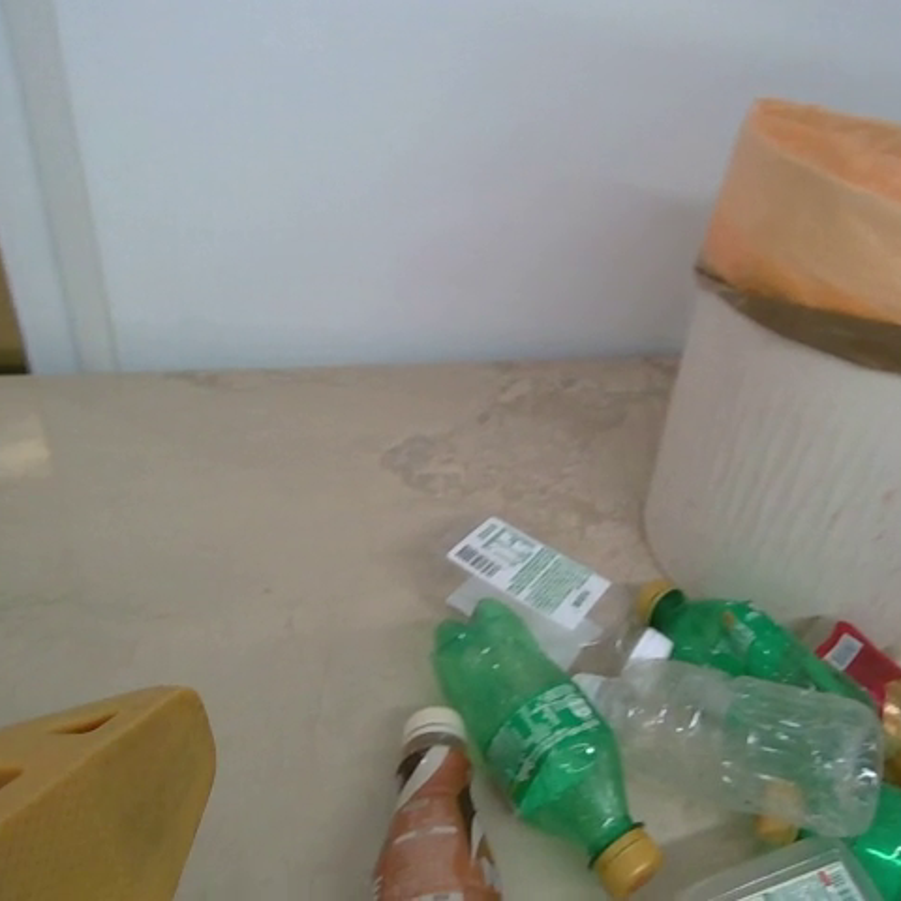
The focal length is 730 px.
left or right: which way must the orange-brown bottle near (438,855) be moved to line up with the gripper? right
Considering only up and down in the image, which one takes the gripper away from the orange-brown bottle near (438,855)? up
